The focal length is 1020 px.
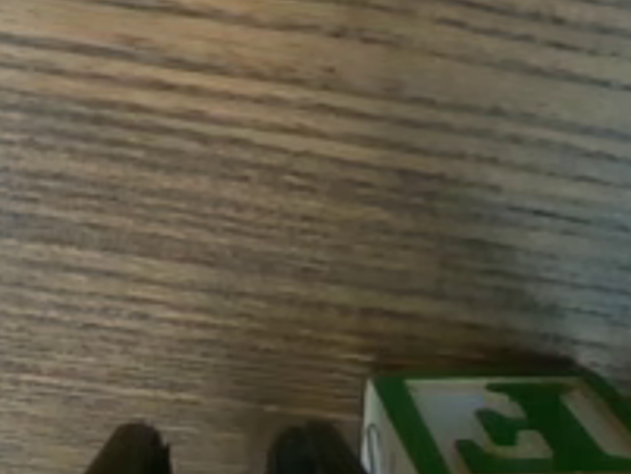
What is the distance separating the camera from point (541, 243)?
0.128 metres

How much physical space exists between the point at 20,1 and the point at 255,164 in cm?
3.2

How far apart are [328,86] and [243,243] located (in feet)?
0.069

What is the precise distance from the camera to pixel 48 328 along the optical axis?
0.392 ft

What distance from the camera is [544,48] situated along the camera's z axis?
120 millimetres

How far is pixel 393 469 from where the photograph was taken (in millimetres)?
119

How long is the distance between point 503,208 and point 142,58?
4.7cm

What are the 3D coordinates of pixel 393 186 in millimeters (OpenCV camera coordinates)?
(9, -6, 122)

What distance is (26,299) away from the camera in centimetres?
11.8

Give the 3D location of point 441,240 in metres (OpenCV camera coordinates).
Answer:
(0.015, 0.000, 0.125)

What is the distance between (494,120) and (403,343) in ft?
0.097

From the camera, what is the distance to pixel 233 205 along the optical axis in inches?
4.68

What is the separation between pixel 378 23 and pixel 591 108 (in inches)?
1.12

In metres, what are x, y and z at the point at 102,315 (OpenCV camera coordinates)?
(-0.025, 0.009, 0.120)

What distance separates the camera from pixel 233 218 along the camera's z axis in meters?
0.119

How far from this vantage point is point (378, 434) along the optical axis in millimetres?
126

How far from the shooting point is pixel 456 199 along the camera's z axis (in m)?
0.124
